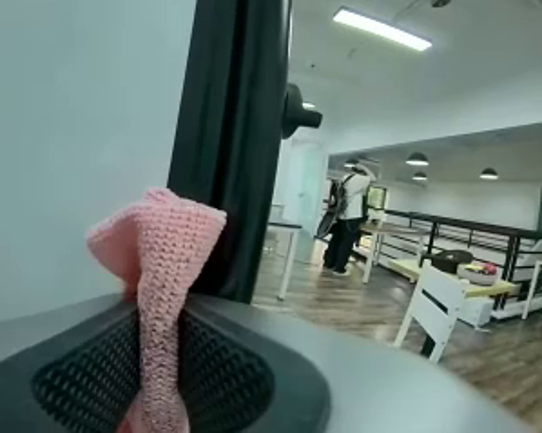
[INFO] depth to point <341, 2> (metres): 3.01
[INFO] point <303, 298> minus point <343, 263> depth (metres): -1.18
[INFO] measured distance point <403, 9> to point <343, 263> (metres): 3.40
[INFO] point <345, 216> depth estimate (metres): 3.92
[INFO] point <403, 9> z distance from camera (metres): 2.98
